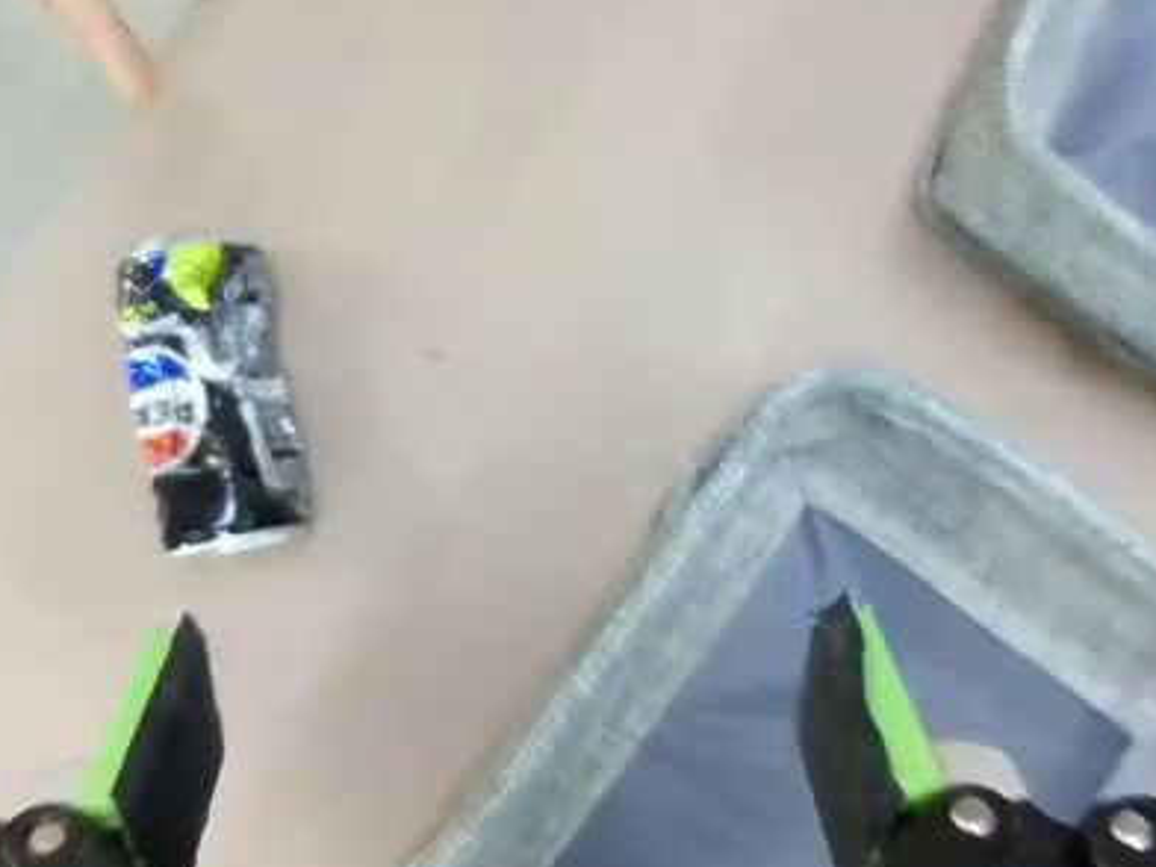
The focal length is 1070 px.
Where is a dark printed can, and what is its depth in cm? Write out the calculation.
Pixel: (207, 393)
Opposite edges: (181, 240), (240, 550)
Apparent span = sqrt((240 - 181)**2 + (550 - 240)**2) = 316 px
Actual span ~ 10.5 cm
Distance from the camera = focal length * actual span / apparent span = 1070 * 10.5 / 316 = 35.6 cm
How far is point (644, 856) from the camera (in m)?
0.338
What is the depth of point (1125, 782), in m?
0.303
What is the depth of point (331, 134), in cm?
40.1
